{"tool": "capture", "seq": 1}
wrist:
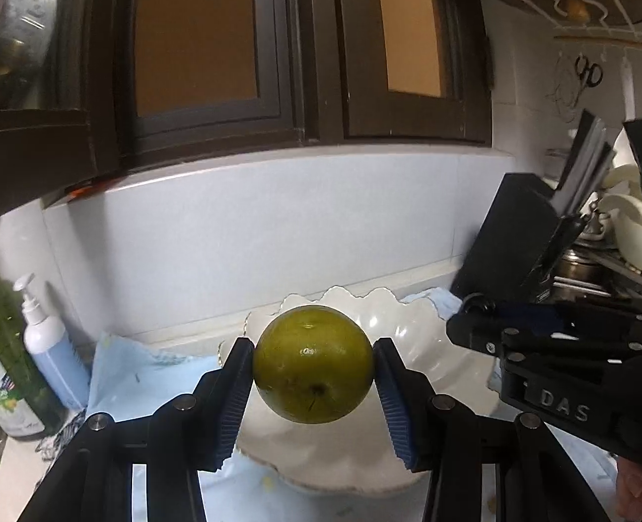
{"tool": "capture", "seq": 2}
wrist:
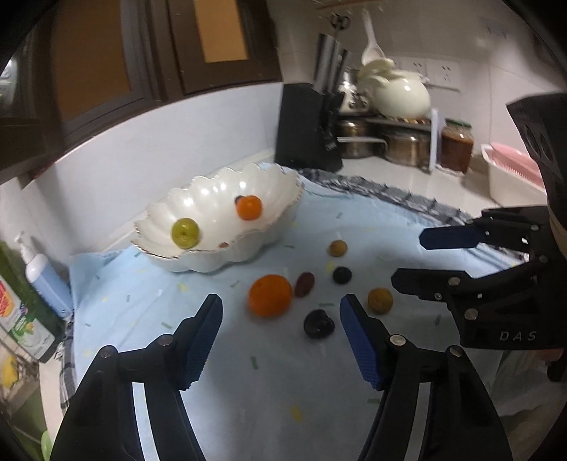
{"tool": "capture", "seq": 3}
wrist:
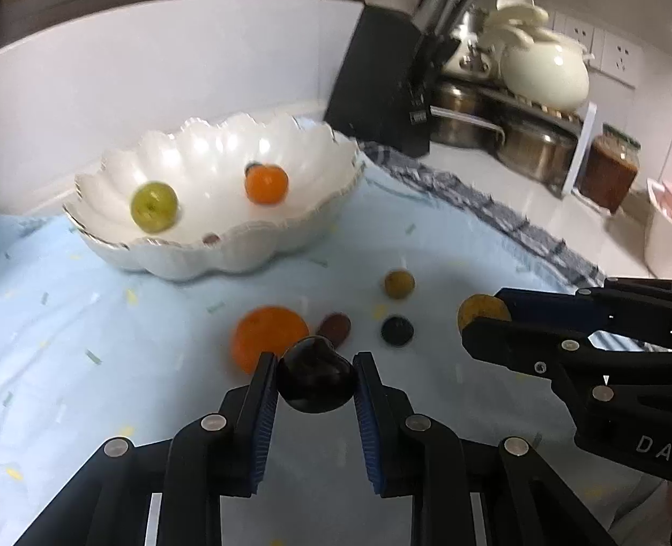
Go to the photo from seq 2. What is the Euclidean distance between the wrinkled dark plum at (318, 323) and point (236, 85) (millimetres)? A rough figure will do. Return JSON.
{"result_mm": 608}
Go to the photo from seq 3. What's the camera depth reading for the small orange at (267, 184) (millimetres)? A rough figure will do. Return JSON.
{"result_mm": 310}
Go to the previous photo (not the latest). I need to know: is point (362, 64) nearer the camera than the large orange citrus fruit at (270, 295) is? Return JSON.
{"result": false}
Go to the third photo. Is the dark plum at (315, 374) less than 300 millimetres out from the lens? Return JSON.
{"result": true}
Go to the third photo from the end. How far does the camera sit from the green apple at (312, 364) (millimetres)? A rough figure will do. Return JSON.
{"result_mm": 98}
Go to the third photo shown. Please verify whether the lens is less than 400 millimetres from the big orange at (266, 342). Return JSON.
{"result": true}
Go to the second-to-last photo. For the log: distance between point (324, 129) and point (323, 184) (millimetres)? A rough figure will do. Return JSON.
{"result_mm": 127}
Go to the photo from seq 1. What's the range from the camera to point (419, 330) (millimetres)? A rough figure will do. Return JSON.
{"result_mm": 360}
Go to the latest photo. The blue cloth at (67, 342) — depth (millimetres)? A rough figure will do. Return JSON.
{"result_mm": 185}
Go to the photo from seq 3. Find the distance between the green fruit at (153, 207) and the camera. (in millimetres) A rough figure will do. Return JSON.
{"result_mm": 261}
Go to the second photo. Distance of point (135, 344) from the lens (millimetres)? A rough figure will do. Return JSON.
{"result_mm": 200}
